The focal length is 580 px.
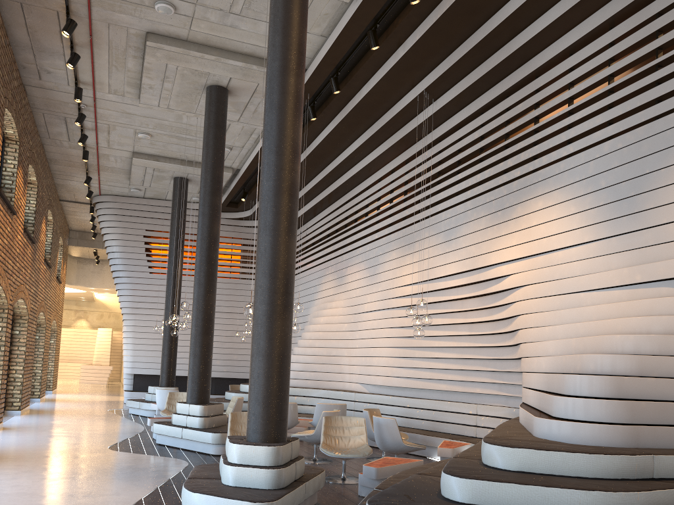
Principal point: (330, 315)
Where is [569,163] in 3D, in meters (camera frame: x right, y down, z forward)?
(2.75, -1.74, 6.65)

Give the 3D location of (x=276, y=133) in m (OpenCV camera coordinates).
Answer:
(-0.50, -1.69, 5.38)

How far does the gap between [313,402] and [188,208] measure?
328 inches

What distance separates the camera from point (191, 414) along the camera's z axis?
30.1ft

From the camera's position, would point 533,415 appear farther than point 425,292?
No

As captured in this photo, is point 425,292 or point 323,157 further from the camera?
point 323,157

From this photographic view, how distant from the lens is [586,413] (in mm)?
4451

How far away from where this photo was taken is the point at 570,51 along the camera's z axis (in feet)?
22.4

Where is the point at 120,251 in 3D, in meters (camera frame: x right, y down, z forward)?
(-6.24, -1.90, 17.24)

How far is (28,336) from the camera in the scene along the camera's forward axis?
13462 mm

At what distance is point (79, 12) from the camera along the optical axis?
8.05 meters

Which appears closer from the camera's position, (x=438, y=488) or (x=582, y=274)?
(x=438, y=488)

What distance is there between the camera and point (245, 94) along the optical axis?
1000cm

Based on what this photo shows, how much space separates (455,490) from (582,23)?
5569 millimetres

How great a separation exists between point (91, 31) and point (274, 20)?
14.3 ft

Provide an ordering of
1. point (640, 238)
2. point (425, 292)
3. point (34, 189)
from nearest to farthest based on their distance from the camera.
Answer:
1. point (640, 238)
2. point (425, 292)
3. point (34, 189)

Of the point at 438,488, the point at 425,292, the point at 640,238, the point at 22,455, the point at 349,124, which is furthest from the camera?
the point at 349,124

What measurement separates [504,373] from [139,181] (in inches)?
431

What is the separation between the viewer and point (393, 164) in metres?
11.1

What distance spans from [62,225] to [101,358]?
13.2 meters

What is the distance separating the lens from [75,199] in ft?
58.4

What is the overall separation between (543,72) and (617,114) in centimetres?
163

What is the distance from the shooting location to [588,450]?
157 inches
